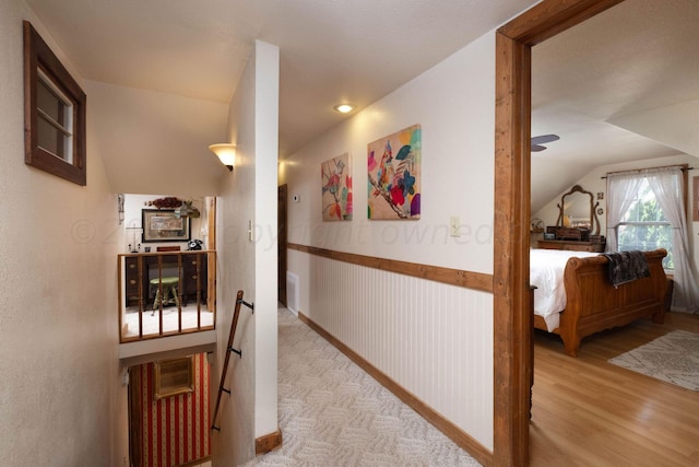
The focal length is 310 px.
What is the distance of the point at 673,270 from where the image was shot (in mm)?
4840

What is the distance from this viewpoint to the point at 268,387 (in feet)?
6.06

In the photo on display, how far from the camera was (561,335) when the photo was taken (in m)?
3.19

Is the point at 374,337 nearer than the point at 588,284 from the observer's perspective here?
Yes

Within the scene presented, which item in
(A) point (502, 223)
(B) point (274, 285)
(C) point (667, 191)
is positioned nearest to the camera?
(A) point (502, 223)

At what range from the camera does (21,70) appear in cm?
139

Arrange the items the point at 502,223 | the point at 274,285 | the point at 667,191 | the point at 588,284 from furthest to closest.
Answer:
the point at 667,191
the point at 588,284
the point at 274,285
the point at 502,223

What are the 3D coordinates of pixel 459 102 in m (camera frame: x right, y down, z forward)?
(0.65, -0.77, 1.83)

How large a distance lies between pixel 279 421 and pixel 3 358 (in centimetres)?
144

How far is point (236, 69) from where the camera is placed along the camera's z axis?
214cm

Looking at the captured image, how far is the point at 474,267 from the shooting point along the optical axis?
175 cm

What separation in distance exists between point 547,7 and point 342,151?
2.00 m

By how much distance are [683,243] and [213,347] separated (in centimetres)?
690

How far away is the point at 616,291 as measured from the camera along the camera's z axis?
354cm

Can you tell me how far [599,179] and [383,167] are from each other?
18.2 feet

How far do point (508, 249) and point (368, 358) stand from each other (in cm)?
166

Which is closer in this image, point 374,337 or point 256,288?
point 256,288

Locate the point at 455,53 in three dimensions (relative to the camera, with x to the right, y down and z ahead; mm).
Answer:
(633, -1072, 1846)

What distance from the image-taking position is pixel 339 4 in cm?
146

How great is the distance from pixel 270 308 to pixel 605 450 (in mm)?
2117

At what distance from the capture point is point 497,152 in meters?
1.60

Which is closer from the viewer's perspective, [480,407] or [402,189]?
[480,407]

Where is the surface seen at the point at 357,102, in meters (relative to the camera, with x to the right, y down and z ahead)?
(0.07, -1.11, 2.63)
